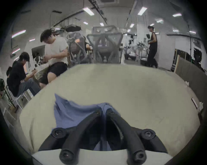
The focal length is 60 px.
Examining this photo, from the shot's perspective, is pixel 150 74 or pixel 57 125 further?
pixel 150 74

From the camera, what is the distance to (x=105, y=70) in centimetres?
68.9

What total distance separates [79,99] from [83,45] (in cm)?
122.4

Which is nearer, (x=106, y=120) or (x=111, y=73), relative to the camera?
(x=106, y=120)

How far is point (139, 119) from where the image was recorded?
213 mm

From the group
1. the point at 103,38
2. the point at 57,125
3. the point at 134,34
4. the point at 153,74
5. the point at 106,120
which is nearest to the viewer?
the point at 106,120

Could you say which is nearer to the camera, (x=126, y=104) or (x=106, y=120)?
(x=106, y=120)

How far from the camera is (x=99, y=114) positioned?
3.38 inches

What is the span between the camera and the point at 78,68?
81.5cm

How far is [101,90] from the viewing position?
0.395 m

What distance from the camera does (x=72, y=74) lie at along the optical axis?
2.168 feet

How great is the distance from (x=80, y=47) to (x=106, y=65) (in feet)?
2.612

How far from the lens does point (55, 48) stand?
2.201 ft

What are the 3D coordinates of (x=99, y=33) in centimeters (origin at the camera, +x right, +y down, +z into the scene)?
(-5.6, -60.1, 59.9)

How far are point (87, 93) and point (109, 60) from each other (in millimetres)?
716

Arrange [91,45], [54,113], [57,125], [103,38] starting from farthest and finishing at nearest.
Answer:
1. [91,45]
2. [103,38]
3. [54,113]
4. [57,125]

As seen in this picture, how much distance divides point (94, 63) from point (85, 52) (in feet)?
1.472

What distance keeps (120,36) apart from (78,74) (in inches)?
27.83

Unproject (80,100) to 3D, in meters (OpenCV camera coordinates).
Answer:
(-0.136, 0.103, 0.329)

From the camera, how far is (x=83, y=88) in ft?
1.404

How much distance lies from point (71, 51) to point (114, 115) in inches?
58.88

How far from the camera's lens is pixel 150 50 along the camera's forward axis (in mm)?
2001

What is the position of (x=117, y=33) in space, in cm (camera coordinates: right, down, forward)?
(17.5, -61.3, 59.7)
